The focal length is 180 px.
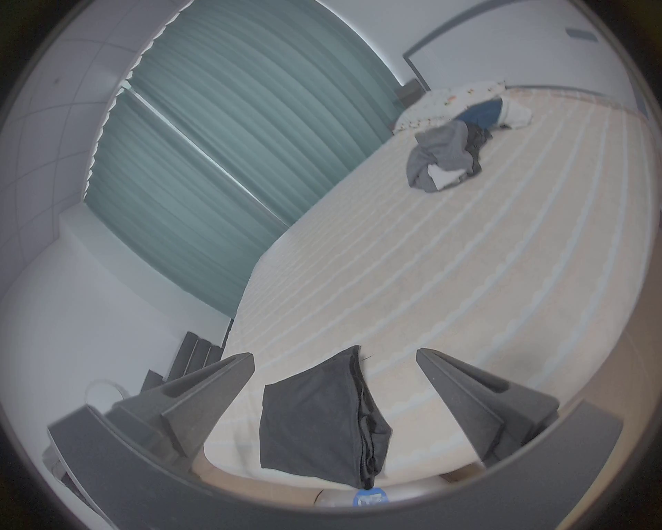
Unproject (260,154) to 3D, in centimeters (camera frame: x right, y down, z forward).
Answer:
(-60.7, -95.7, 133.1)

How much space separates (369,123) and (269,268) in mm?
1479

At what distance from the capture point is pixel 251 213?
1616 mm

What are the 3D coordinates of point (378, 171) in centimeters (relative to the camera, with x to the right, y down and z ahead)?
(25.0, -48.8, 85.4)

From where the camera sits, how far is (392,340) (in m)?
0.296

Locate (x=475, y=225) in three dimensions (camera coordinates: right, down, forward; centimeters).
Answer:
(29.4, -8.1, 29.7)

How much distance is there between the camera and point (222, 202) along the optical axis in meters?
1.506

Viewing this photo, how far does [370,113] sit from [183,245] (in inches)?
91.68

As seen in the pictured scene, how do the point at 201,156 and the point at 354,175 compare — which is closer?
the point at 354,175

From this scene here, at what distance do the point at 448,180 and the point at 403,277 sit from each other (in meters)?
0.293

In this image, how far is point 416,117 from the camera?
827mm

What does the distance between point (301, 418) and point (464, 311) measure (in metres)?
0.359

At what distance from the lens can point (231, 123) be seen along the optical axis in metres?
1.129

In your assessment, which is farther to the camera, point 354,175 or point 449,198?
point 354,175

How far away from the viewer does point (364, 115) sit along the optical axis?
125.8cm

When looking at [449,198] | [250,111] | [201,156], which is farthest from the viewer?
[201,156]

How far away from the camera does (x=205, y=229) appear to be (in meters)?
1.620

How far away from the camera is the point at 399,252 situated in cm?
41.4

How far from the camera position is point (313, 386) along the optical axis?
325mm

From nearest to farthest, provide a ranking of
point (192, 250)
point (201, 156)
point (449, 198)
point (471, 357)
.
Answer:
point (471, 357)
point (449, 198)
point (201, 156)
point (192, 250)

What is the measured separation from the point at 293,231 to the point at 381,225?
2.880 feet

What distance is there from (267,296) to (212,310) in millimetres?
1955

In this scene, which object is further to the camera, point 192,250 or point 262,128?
point 192,250
